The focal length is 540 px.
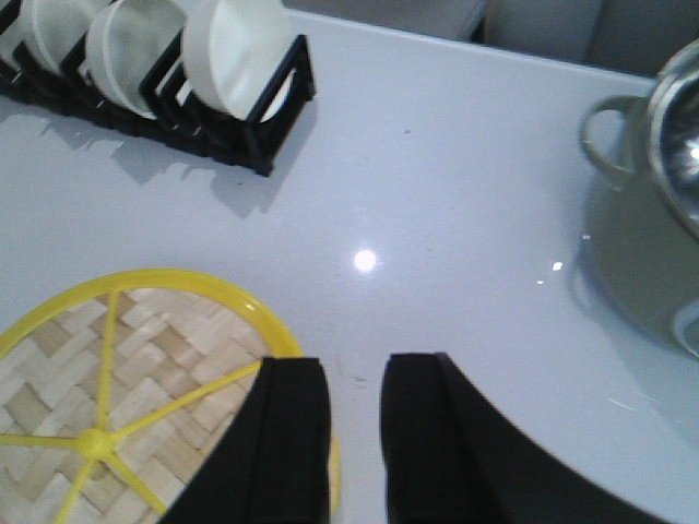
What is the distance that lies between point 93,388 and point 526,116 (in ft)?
1.532

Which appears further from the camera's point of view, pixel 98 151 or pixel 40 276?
pixel 98 151

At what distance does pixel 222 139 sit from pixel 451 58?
26.9 centimetres

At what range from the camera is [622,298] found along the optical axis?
1.395ft

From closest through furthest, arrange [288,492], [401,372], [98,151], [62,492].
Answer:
[288,492] → [401,372] → [62,492] → [98,151]

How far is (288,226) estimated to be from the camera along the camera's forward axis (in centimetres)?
51.7

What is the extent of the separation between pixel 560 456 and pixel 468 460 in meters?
0.377

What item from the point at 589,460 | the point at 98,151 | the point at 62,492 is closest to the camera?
the point at 62,492

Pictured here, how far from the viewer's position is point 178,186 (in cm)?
54.8

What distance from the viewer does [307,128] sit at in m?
0.571

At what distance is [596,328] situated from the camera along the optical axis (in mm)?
450

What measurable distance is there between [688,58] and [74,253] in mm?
538

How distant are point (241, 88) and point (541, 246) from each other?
12.39 inches

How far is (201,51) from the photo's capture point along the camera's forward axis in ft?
1.496

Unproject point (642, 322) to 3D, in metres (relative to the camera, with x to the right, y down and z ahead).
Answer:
(0.230, 0.057, 0.420)

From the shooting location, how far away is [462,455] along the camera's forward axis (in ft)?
0.273

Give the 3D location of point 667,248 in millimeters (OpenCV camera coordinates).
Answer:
(213, -1, 359)

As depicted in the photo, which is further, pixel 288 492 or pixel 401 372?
pixel 401 372

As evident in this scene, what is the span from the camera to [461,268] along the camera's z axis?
484mm

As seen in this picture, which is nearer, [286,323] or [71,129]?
[286,323]

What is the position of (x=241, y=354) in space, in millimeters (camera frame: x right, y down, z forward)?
(-59, 60, 307)

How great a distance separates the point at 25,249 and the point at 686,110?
0.572 metres

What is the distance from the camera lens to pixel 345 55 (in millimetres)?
616
